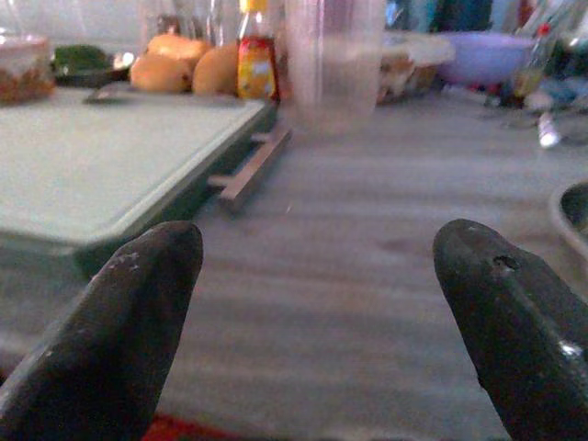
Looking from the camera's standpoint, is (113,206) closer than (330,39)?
Yes

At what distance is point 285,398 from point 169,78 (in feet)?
1.375

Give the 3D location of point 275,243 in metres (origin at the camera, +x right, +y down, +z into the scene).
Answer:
(-0.014, 0.014, 0.230)

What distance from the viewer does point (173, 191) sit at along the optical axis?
241mm

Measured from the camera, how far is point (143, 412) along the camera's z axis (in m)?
0.066

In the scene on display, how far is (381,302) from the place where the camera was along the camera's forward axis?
18.8 cm

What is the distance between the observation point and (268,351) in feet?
0.540

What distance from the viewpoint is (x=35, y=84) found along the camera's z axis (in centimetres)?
42.2

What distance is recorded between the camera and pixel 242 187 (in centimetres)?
25.8

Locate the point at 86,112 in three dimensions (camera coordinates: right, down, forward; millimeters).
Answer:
(-219, -112, 386)

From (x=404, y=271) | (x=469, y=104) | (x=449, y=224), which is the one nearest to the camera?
(x=449, y=224)

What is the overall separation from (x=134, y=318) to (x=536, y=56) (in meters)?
0.564

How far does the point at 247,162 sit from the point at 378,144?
13.1cm

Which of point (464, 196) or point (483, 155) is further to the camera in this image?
point (483, 155)

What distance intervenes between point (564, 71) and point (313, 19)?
0.428 m

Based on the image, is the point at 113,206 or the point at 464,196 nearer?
the point at 113,206

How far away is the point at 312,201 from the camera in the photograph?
0.271 meters

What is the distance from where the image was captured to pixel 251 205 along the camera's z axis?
26.6cm

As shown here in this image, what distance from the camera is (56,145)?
31.0cm

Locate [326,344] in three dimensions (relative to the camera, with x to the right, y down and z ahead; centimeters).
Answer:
(1.3, 5.6, 16.7)

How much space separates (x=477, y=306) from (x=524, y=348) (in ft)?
0.050

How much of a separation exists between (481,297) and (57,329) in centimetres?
7.7

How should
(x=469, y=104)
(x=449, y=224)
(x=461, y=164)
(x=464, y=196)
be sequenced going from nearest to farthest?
(x=449, y=224), (x=464, y=196), (x=461, y=164), (x=469, y=104)
